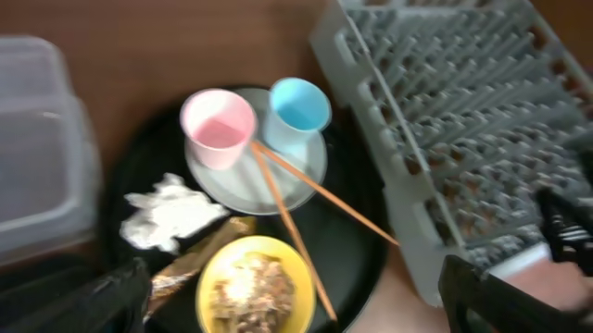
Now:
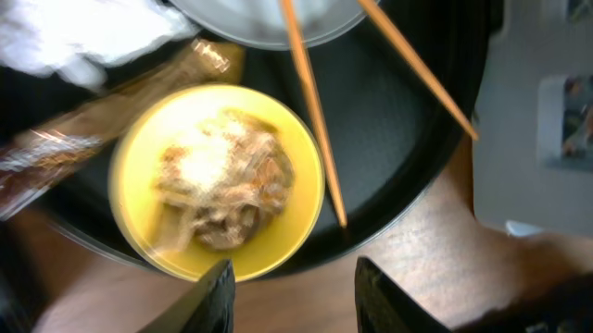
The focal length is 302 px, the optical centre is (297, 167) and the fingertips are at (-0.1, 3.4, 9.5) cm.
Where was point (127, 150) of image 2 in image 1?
[202, 281]
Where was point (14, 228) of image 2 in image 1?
out of view
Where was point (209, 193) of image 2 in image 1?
[246, 304]
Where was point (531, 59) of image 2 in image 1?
[404, 196]
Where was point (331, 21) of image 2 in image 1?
[299, 196]
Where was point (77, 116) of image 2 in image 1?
[173, 266]
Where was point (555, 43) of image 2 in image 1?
[411, 187]
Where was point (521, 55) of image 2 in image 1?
[399, 195]
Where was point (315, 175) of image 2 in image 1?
[308, 284]
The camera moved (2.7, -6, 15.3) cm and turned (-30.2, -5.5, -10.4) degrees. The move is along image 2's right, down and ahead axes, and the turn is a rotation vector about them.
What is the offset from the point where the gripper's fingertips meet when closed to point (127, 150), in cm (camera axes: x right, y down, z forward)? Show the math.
Same point in image 1: (202, 281)
Lens distortion: small
Corrected for the turn = (202, 281) rotated by (30.2, 5.5, 10.4) degrees = (233, 101)
Disparity in x = 233 - 127 = 106 px
Pixels from centre = 233 - 297 = -64 px
Depth = (focal length * move right - pixels from centre * move ahead) / disparity = (302 * 2.7 - (-64) * 15.3) / 106 = (815.4 - (-979.2)) / 106 = 1794.6 / 106 = 16.9 cm
Right of the camera = (x - centre x) * depth / focal length = (127 - 297) * 16.9 / 302 = -9.5 cm
Down from the camera = (y - centre y) * depth / focal length = (150 - 167) * 16.9 / 302 = -1.0 cm
From the fingertips = (right, down, depth) - fingertips = (-9.5, -1.0, 16.9) - (-0.1, 3.4, 9.5) = (-9.4, -4.4, 7.4) cm
If I closed now, would that point be between the fingertips? no
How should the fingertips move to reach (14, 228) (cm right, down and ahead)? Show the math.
Same point in image 1: out of view, so can't triangulate
Depth ~ 19.9 cm
Right of the camera ~ -18.9 cm
Down from the camera ~ 4.1 cm
From the fingertips = (right, down, depth) - fingertips = (-18.9, 4.1, 19.9) - (-0.1, 3.4, 9.5) = (-18.8, 0.7, 10.4) cm
If I closed now, would that point be between the fingertips? no
